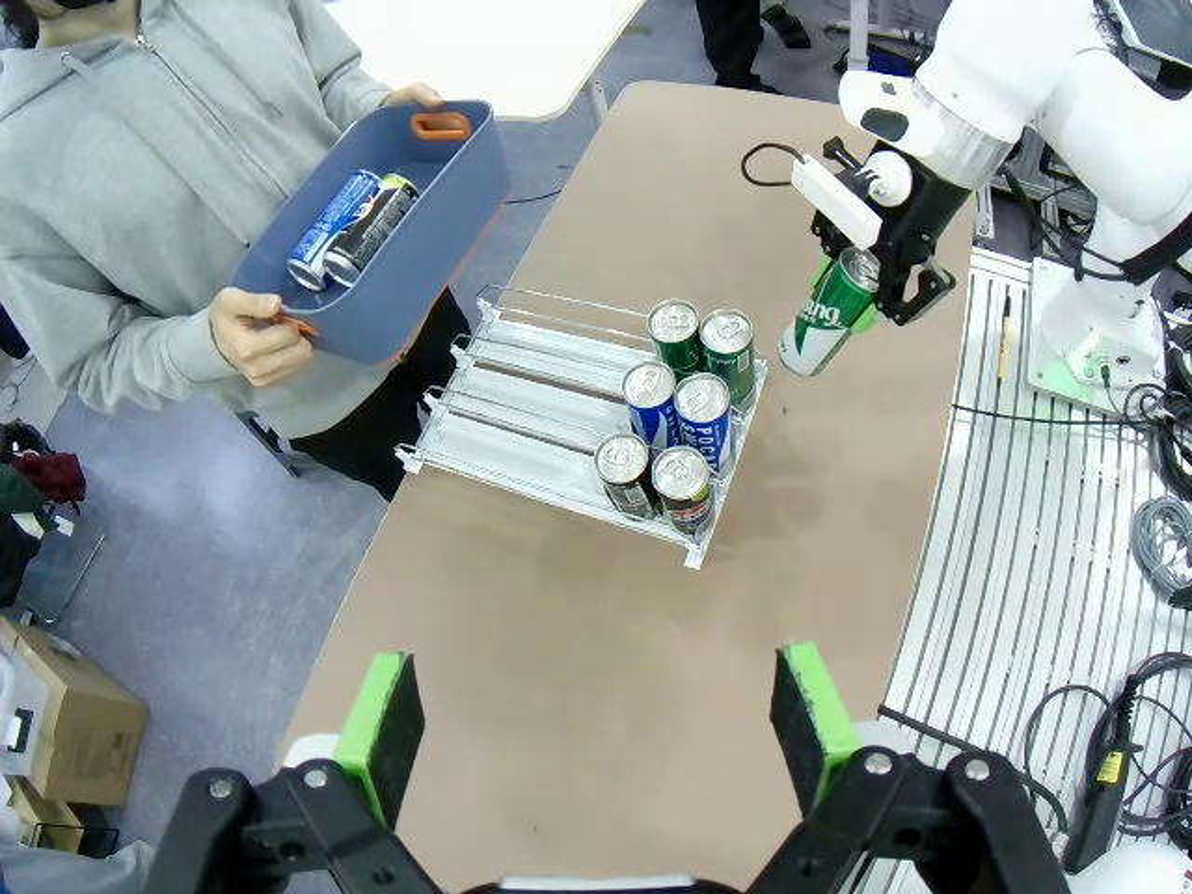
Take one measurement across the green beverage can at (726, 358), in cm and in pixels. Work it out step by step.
Physical span ≈ 4.8 cm
Edge pixels: (704, 358), (753, 358)
Apparent span = 753 − 704 = 49 px
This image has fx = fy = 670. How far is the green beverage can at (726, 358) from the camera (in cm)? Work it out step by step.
Depth = focal length × physical span ÷ apparent span = 670 × 4.8 ÷ 49 = 65.6 cm
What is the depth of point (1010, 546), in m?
0.74
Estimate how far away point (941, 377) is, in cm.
71.2
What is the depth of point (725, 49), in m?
2.07
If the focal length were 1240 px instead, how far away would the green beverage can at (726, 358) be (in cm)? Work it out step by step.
Depth = focal length × physical span ÷ apparent span = 1240 × 4.8 ÷ 49 = 121.5 cm
